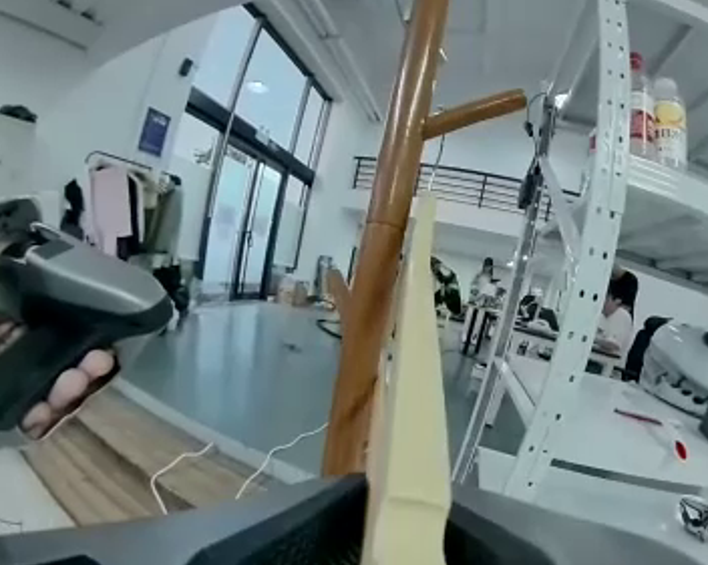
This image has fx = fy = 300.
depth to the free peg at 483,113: 21 centimeters
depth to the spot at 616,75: 33 centimeters
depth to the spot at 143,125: 247 centimeters
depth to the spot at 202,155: 354 centimeters
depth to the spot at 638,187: 32 centimeters
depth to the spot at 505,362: 79 centimeters
